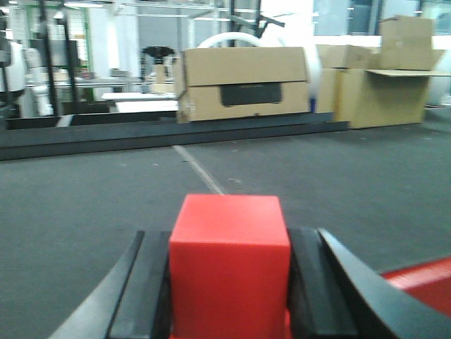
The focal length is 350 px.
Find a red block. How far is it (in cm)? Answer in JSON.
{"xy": [229, 243], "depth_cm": 9.4}
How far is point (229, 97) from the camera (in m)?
1.328
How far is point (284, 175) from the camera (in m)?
0.984
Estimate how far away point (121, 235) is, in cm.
67.4
